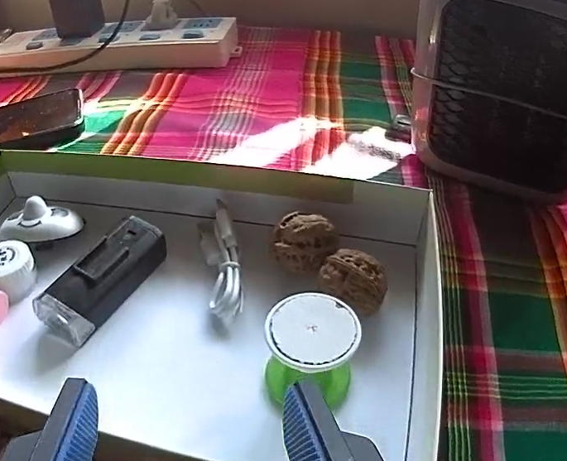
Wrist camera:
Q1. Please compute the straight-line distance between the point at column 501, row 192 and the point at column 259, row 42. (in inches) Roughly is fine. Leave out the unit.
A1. 11

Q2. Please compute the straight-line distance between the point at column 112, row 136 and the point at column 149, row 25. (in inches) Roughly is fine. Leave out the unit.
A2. 7

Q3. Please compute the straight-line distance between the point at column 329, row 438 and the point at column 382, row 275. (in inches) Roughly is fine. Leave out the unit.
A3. 5

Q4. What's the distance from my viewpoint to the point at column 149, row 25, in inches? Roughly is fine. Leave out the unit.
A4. 17

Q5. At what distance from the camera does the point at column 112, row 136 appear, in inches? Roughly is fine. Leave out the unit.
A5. 13

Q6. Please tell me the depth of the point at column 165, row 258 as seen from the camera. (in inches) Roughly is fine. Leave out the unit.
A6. 9

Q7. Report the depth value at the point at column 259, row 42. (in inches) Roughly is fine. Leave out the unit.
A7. 19

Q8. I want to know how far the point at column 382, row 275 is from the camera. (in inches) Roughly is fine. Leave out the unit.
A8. 8

